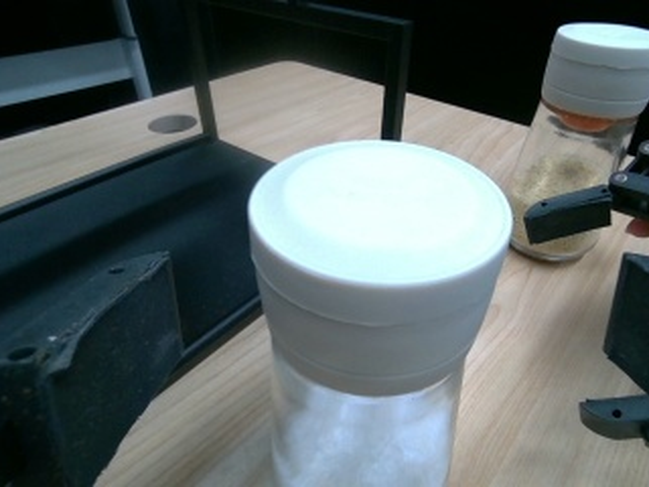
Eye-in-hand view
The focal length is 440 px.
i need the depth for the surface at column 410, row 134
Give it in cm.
Around 56.0cm.
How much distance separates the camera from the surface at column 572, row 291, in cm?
Around 33.0cm.
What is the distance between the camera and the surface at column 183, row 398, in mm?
Around 251mm.
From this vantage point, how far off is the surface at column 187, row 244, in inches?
Around 12.7in.
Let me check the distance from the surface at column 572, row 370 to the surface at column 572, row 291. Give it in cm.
Around 7.9cm.
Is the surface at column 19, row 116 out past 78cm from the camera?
Yes.
